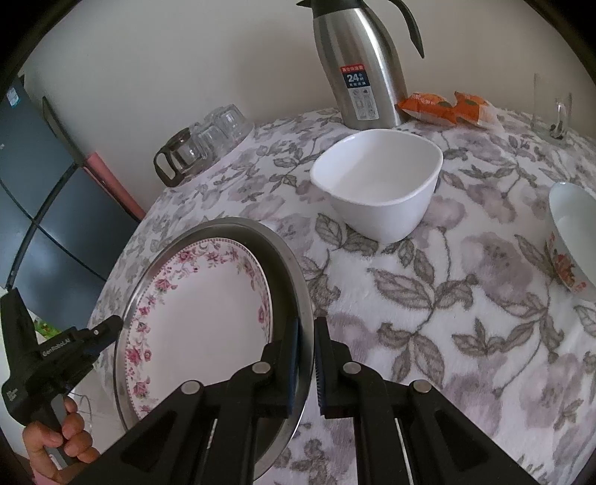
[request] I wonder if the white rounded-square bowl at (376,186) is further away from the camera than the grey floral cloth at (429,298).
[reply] Yes
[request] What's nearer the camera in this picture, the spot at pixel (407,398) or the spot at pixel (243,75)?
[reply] spot at pixel (407,398)
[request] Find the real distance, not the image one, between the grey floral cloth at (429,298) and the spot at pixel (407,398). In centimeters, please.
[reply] 11.1
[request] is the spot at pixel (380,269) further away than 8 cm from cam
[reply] Yes
